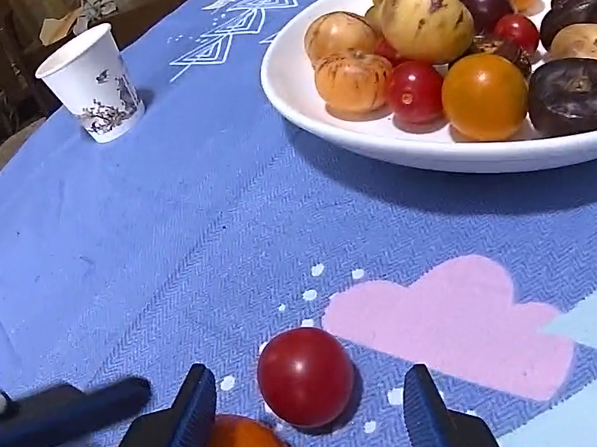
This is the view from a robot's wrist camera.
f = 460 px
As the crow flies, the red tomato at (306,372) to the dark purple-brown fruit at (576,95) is 14 cm.
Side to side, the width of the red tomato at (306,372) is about 3 cm.
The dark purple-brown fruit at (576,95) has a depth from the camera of 15 cm.
